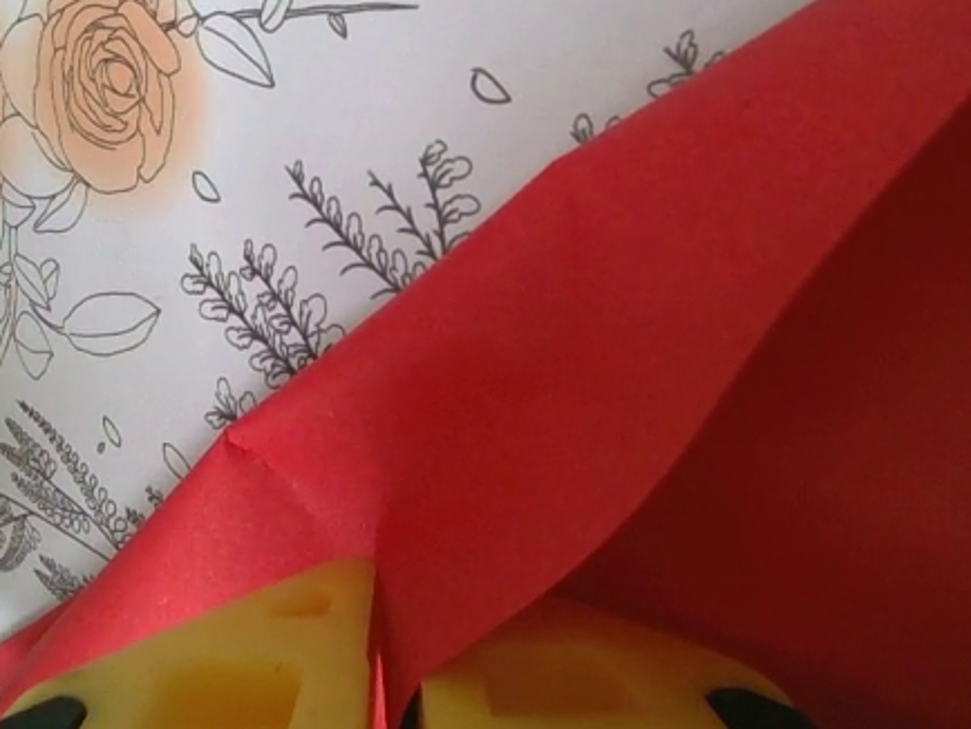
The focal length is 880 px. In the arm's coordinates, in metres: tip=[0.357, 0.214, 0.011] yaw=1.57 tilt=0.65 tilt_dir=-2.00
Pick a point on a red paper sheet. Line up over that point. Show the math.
Red paper sheet: at (703, 318)
Going straight down, the gripper lands at: (402, 590)
Offset right in the picture: about 0.033 m
Offset up in the picture: about 0.037 m
Picture right, in the arm's axes = (cos(yaw), sin(yaw)) = (cos(1.57), sin(1.57)) = (0.001, 1.000)
Picture up, in the arm's axes = (-sin(yaw), cos(yaw)) = (-1.000, 0.001)
Move = offset right * picture right + offset up * picture up = 0.033 * (0.001, 1.000) + 0.037 * (-1.000, 0.001) = (-0.037, 0.033) m
Goal = tip + move = (0.357, 0.214) + (-0.037, 0.033) = (0.320, 0.247) m
Distance to move = sqrt((-0.037)^2 + 0.033^2) = 0.050 m
Lined up before moving (within 0.02 m)? 0.050 >= 0.02, so no
